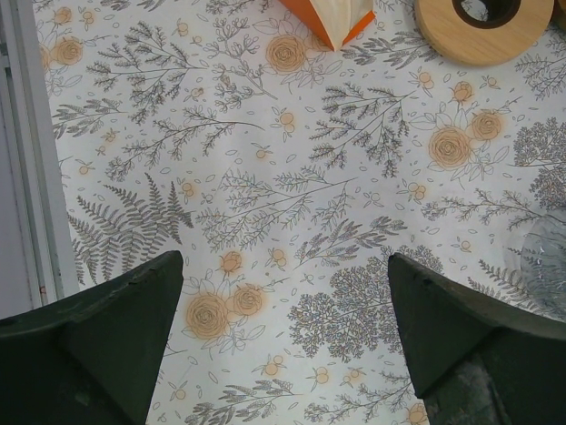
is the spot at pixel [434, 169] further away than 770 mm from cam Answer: Nope
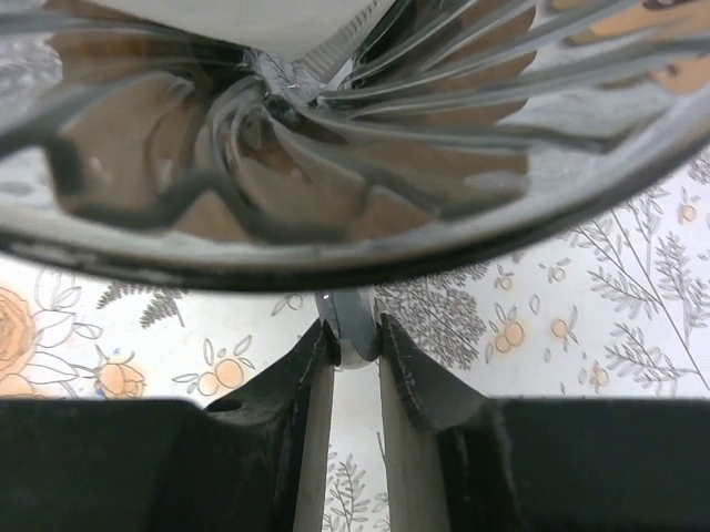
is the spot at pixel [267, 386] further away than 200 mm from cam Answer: Nope
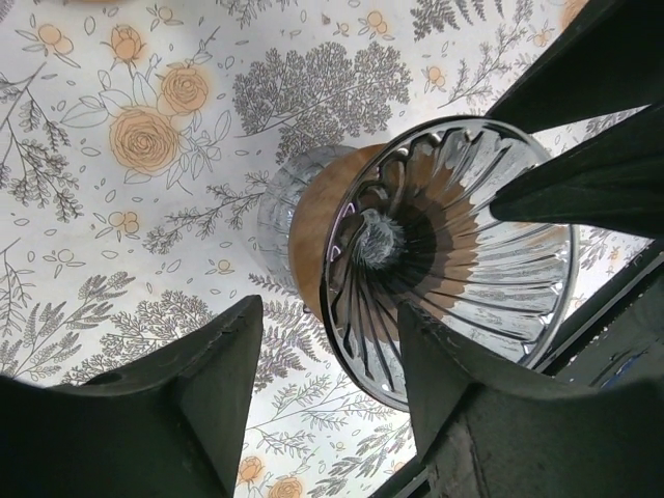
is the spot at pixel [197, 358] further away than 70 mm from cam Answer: Yep
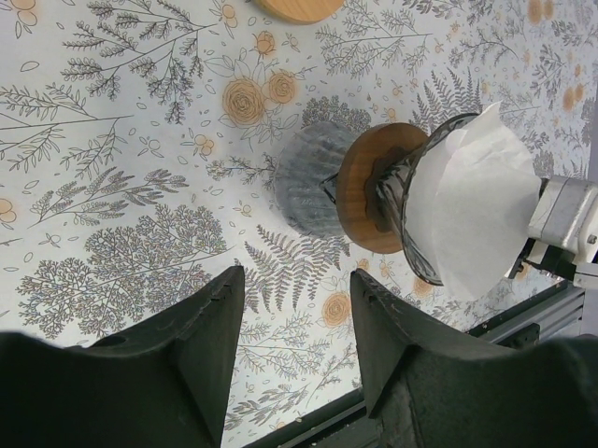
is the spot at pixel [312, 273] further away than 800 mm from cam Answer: Nope
